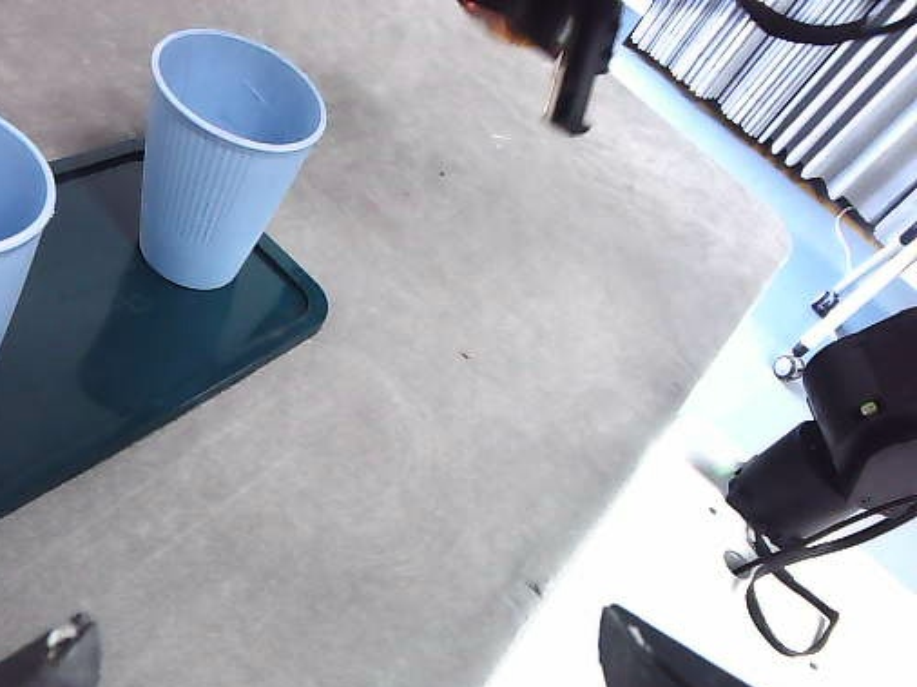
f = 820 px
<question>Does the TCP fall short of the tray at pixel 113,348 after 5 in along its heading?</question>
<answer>Yep</answer>
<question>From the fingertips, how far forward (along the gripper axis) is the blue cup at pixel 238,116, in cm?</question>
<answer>35.4 cm</answer>
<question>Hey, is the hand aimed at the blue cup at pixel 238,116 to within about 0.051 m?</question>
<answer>Nope</answer>
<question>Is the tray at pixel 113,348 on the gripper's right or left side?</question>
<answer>Left</answer>
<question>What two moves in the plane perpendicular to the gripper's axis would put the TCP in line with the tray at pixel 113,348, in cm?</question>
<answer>Left: 11.7 cm and down: 3.0 cm</answer>
